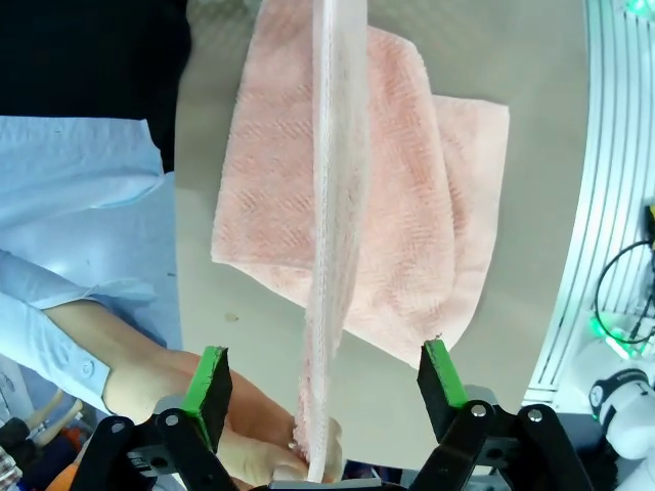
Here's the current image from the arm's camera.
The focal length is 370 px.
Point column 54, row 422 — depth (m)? 2.113
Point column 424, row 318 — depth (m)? 0.508
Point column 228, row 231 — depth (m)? 0.547
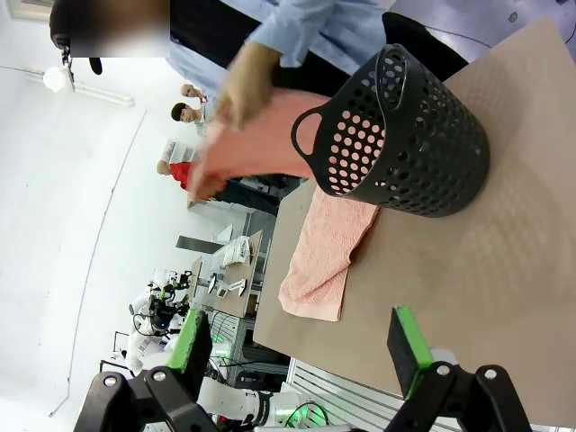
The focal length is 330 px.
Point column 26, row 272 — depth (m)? 3.659
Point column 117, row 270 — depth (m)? 4.319
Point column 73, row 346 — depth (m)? 3.790
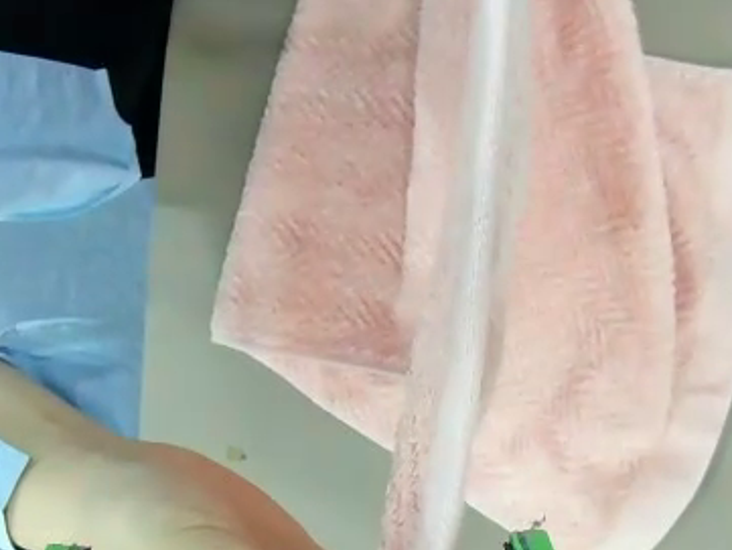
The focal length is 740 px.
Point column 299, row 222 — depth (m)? 0.566
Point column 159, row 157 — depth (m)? 0.607
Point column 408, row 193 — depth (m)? 0.535
